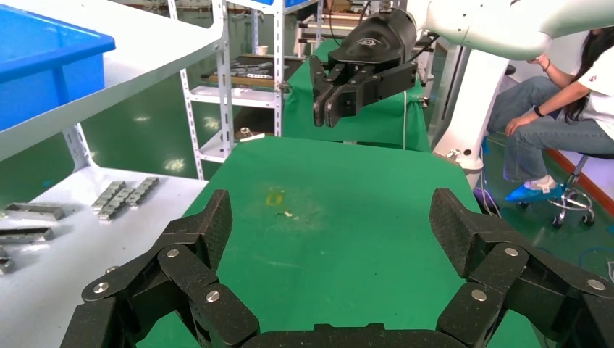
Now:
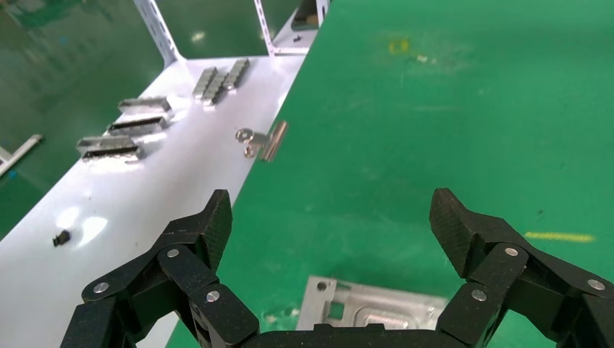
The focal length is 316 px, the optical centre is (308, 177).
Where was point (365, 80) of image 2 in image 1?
[237, 228]
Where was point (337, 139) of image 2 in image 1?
hidden
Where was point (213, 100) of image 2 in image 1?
[110, 215]
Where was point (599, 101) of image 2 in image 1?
[397, 273]
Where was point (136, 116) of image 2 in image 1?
[20, 223]
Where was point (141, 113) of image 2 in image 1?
[28, 220]
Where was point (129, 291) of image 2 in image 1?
on the gripper
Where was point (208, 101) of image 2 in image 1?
[106, 215]
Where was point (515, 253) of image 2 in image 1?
on the gripper
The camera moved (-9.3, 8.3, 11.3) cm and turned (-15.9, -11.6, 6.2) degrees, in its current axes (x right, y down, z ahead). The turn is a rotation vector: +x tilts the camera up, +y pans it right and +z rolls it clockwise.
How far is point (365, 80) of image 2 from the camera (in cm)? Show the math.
In image 1: (237, 228)
Lens distortion: small
Without the rotation = (237, 228) rotated by (15.9, 11.6, -6.2) degrees = (304, 143)
Parallax in y = 143 - 80 = 63 px
Pixels from centre = 143 - 177 = -34 px
Depth = (focal length × move down - pixels from centre × move ahead) / parallax = (316 × 8.3 - (-34) × 11.3) / 63 = (2622.8 - (-384.2)) / 63 = 3007 / 63 = 47.7 cm
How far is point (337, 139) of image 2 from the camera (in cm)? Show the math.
In image 1: hidden, so can't triangulate
Depth by eye ≈ 39.7 cm
